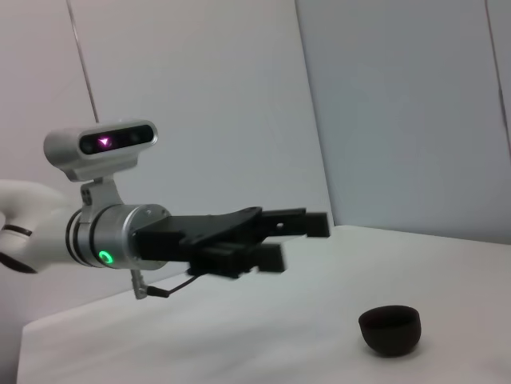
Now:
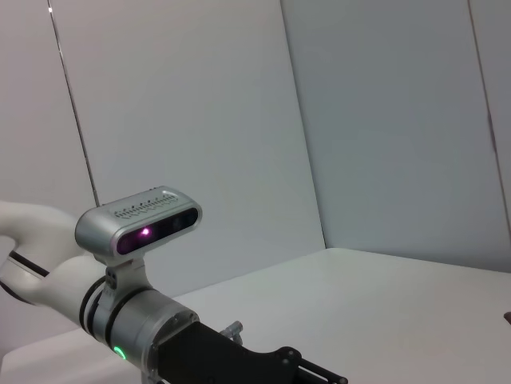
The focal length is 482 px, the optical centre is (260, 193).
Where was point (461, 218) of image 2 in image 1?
[470, 193]
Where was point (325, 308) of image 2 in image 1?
[335, 280]
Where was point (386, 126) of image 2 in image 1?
[395, 103]
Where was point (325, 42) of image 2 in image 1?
[335, 19]
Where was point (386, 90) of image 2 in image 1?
[396, 66]
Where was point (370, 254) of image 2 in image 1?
[378, 230]
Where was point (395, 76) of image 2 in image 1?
[405, 52]
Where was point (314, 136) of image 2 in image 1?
[323, 114]
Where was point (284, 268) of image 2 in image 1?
[293, 244]
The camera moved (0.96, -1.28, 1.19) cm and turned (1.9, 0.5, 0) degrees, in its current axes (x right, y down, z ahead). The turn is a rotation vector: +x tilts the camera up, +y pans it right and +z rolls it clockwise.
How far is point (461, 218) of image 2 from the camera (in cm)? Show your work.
In image 1: (470, 193)
Lens distortion: small
Corrected for the turn = (470, 193) rotated by (-1.9, -0.5, 0) degrees = (465, 209)
Parallax in y = 209 − 218 = -9 px, too small to triangulate
Depth by eye ≈ 69.3 cm
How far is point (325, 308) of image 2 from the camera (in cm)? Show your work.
In image 1: (335, 280)
Lens distortion: small
Corrected for the turn = (335, 280) rotated by (-1.9, -0.5, 0) degrees = (331, 296)
Parallax in y = 296 − 308 = -12 px
Pixels from centre = 296 − 193 = 103 px
Depth = (focal length × move down − pixels from centre × move ahead) ÷ parallax = (482 × (-1.28) − 103 × 1.19) ÷ (-12) = (-616.96 − 122.57) ÷ (-12) = -739.53 ÷ (-12) = 61.6 cm
